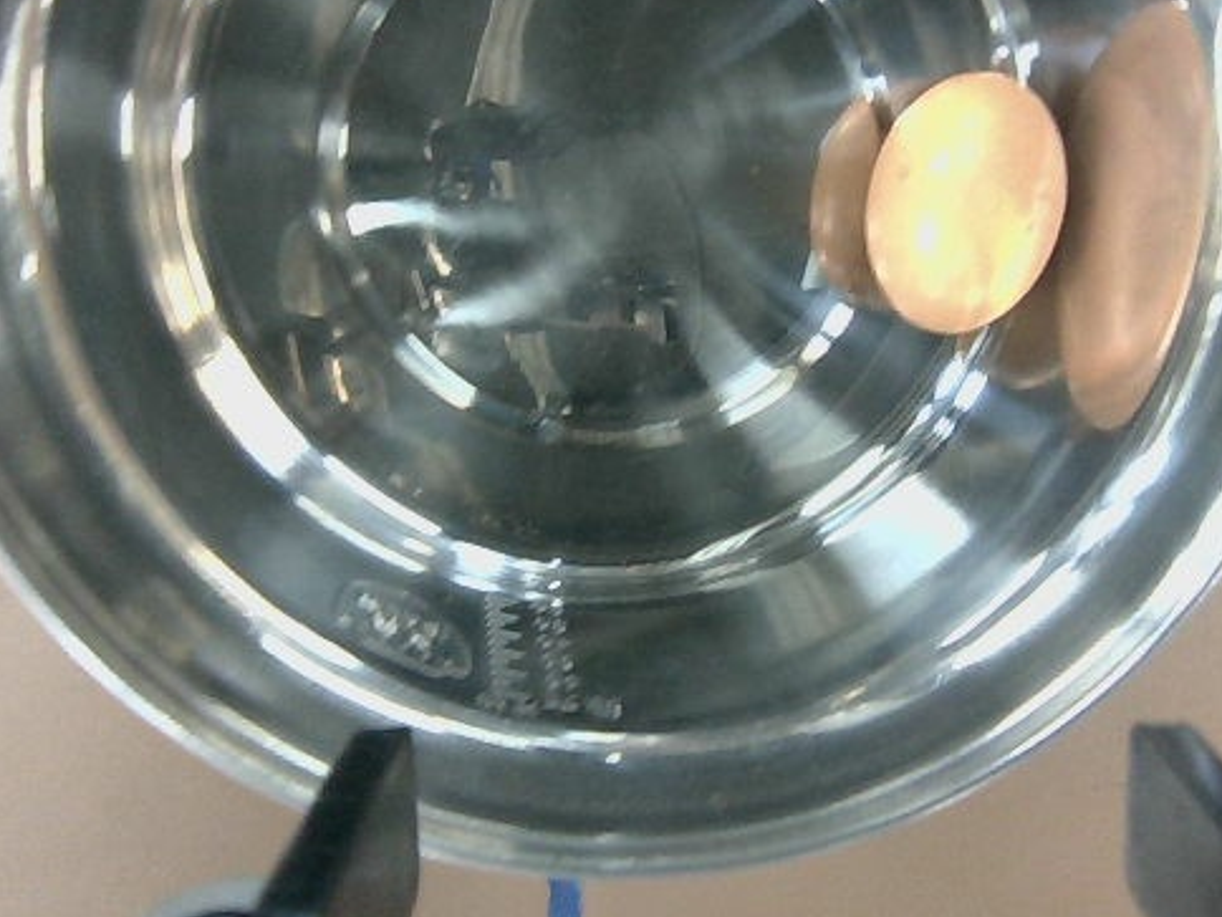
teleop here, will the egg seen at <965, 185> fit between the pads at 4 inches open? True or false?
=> True.
